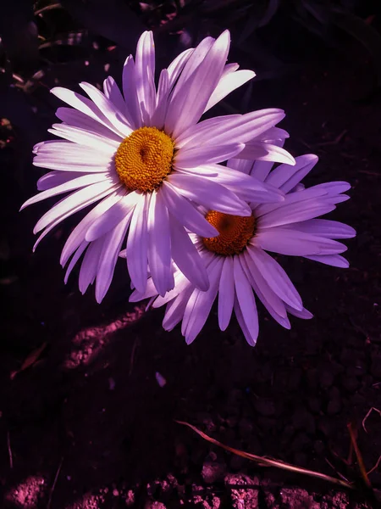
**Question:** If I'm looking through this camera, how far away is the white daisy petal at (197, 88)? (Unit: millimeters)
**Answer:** 201

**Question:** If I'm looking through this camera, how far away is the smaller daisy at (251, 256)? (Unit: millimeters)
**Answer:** 222

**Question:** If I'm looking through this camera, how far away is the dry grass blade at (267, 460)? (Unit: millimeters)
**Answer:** 231

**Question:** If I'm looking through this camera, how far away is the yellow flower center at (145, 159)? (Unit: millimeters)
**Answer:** 214

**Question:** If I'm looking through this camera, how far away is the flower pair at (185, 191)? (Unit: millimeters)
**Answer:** 202

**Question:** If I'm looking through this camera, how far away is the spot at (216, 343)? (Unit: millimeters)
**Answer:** 286

